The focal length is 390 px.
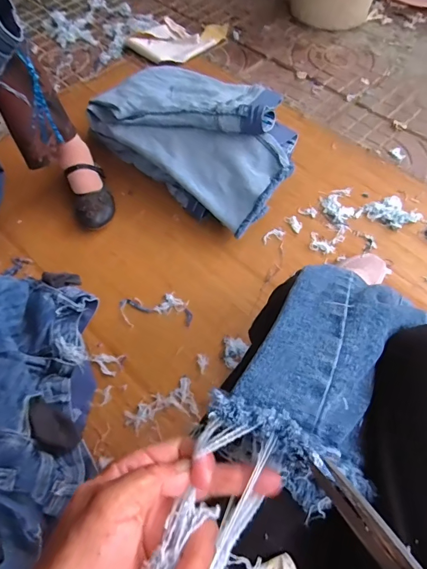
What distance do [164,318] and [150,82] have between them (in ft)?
2.003

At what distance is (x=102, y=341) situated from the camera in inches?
29.06

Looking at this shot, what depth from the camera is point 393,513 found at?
0.253 m

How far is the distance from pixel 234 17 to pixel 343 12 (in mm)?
385

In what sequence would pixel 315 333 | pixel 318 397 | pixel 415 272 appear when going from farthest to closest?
pixel 415 272 → pixel 315 333 → pixel 318 397

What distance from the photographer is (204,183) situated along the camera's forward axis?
0.836 meters

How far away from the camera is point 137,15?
1.410 meters

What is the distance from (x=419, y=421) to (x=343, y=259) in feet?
1.841

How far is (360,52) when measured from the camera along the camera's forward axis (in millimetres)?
1264

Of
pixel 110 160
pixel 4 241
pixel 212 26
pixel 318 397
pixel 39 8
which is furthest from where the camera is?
pixel 39 8

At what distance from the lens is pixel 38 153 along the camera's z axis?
2.508 feet

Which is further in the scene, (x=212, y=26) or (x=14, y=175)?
(x=212, y=26)

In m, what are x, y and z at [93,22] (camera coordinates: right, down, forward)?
(-0.440, -0.964, 1.428)

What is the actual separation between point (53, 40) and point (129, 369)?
1.297 metres

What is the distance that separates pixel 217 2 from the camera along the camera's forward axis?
149.7 centimetres

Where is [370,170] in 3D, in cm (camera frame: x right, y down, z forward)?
(37.8, -27.5, 93.8)

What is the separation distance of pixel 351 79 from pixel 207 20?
0.598 meters

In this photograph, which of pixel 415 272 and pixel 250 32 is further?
pixel 250 32

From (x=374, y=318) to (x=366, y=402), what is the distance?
0.062 meters

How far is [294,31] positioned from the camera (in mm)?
1342

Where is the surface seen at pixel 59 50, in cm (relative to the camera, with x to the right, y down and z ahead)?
(-53.0, -81.0, 134.3)

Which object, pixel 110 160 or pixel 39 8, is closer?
pixel 110 160

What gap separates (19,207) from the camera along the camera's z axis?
2.938ft
